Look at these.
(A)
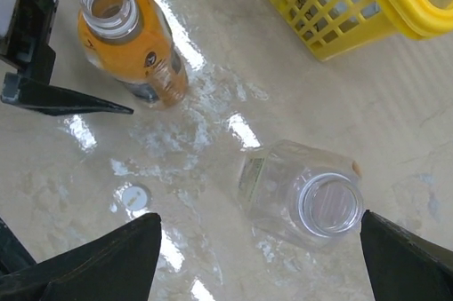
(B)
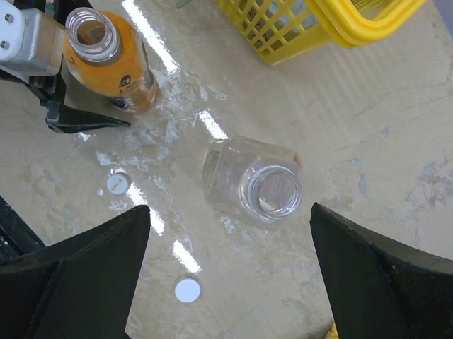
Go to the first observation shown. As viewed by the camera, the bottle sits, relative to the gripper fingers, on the left.
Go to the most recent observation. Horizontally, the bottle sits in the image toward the left.
